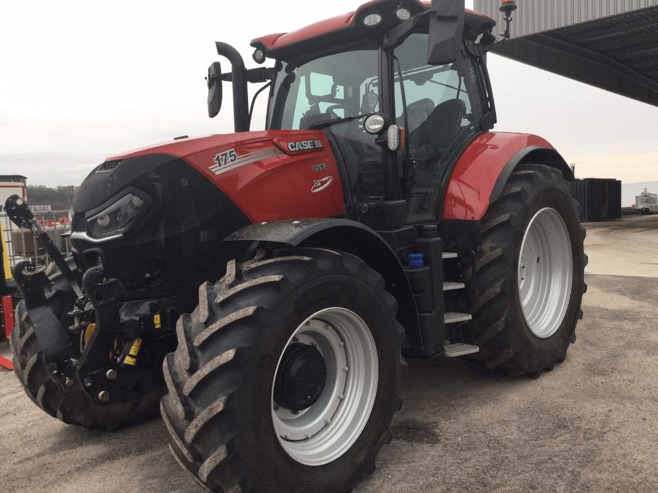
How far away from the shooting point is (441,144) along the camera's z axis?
4.03 m

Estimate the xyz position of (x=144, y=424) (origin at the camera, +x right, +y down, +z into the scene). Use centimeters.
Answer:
(-115, 112, 364)

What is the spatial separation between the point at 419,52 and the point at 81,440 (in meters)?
3.21

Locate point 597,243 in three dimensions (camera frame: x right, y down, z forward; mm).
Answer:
(6244, -67, 13492)

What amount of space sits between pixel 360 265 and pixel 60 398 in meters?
1.94

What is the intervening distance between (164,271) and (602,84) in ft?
68.7

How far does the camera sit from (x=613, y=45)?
17359mm

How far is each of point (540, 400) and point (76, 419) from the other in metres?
2.88

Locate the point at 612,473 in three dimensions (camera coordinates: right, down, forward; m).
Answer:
(1.37, 1.10, 2.79)

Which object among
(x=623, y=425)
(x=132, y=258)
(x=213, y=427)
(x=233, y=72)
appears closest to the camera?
(x=213, y=427)

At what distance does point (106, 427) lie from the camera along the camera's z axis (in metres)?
3.54

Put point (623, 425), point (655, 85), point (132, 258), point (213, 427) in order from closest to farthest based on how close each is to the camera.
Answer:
1. point (213, 427)
2. point (132, 258)
3. point (623, 425)
4. point (655, 85)

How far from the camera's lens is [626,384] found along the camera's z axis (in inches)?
158

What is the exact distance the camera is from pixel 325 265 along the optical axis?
2.60m

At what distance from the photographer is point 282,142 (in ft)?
10.5

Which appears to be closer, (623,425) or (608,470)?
(608,470)

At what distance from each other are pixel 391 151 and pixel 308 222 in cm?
101

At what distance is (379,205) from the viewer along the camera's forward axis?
346 centimetres

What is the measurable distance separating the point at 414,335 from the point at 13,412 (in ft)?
9.08

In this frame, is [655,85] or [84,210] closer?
[84,210]

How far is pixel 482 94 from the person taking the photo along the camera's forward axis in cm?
437

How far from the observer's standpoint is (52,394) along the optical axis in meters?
3.29
